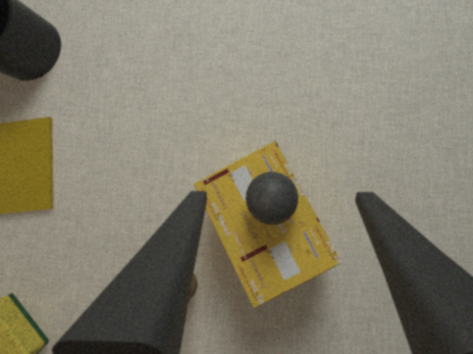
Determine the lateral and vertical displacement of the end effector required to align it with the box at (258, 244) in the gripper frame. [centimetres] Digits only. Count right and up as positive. (0, -12)
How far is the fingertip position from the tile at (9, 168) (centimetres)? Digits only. 39
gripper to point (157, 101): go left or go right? left
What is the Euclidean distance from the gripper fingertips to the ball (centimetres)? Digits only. 11
